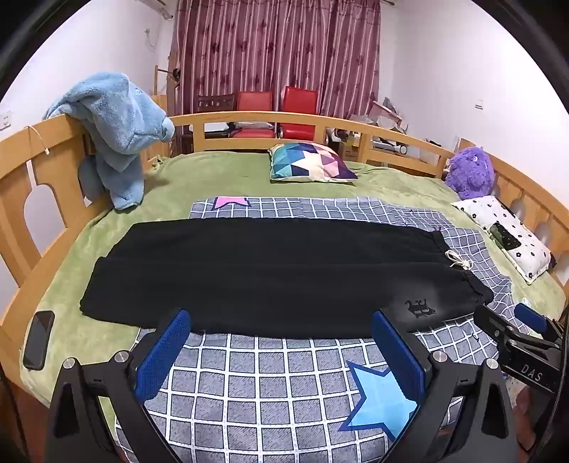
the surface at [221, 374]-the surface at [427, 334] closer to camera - the surface at [221, 374]
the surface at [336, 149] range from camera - 184.1 cm
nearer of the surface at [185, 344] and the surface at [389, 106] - the surface at [185, 344]
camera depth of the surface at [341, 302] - 36.8 cm
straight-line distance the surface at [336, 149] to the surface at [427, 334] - 187.0 cm
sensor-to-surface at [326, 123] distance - 100.4 cm
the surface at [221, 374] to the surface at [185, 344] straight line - 7.6 cm
